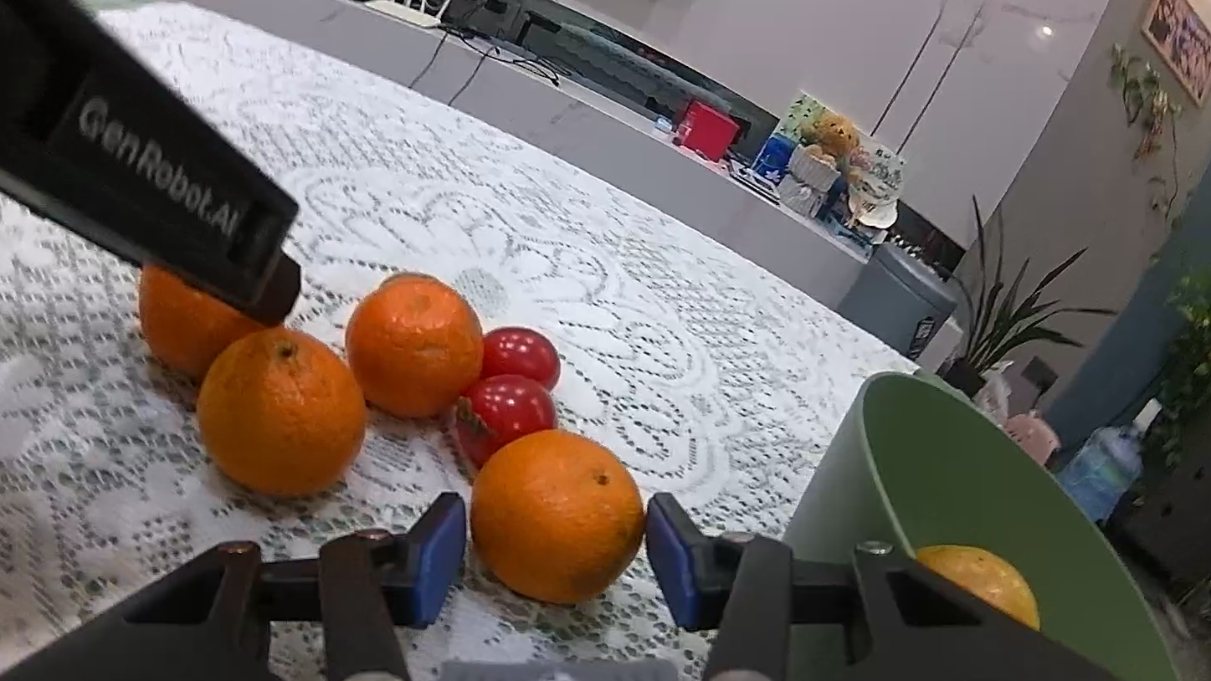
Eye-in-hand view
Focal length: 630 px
Tell me how wide the orange fruit seen at 556,511 is.
4.0 cm

What's the depth of the green bowl in this frame?
21.3 cm

What distance separates the orange fruit seen at 556,511 from the camera?
13.4 cm

